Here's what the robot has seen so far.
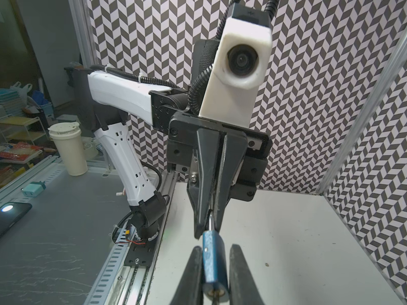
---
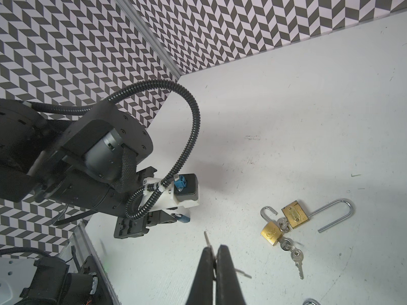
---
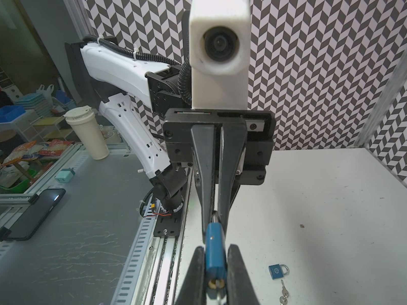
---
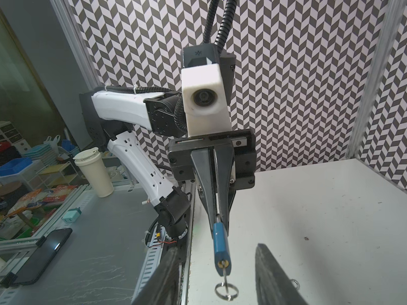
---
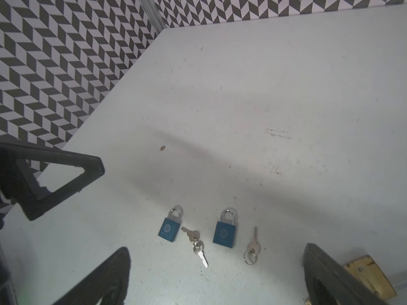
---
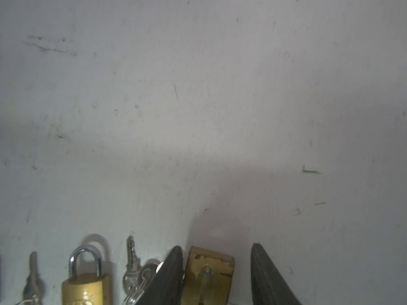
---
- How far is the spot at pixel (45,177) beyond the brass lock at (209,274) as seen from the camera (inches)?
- About 1.1 in.
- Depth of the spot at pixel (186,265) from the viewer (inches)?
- 3.6 in or so.
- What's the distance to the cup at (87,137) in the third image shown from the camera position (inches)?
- Looks like 26.9 in.
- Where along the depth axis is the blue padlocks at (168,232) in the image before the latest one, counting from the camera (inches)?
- Estimated at 9.0 in.
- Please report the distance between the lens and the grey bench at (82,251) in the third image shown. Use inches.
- I'd say 17.5 in.
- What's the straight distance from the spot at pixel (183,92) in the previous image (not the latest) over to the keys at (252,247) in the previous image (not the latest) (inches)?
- Around 12.8 in, point to point.
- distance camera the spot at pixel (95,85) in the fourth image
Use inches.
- That's 25.4 in.
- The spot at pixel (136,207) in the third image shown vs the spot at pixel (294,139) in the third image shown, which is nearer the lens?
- the spot at pixel (136,207) in the third image shown
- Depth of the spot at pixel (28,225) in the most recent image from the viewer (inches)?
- Depth: 4.5 in.
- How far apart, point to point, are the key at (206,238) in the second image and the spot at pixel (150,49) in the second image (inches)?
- Estimated: 31.4 in.
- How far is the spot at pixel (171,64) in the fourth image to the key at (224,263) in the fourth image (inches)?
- It's about 25.5 in.
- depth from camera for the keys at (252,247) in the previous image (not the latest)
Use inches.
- Roughly 7.4 in.
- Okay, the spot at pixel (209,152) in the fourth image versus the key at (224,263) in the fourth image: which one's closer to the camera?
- The key at (224,263) in the fourth image is nearer the lens.
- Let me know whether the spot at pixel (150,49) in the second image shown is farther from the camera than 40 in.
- No.
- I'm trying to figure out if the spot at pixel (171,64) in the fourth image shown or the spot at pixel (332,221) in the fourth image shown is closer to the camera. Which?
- The spot at pixel (332,221) in the fourth image shown, by the look of it.
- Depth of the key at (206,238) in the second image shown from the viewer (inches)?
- It's about 11.7 in away.
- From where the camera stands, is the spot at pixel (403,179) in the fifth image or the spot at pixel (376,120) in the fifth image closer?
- The closer one is the spot at pixel (403,179) in the fifth image.
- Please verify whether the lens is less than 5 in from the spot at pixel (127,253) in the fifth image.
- Yes.
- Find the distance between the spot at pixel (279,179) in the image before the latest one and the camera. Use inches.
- 8.5 in from the camera.
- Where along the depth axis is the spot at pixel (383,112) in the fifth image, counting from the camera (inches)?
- Roughly 8.1 in from the viewpoint.
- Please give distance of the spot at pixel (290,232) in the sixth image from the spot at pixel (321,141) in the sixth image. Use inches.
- Somewhere around 2.2 in.
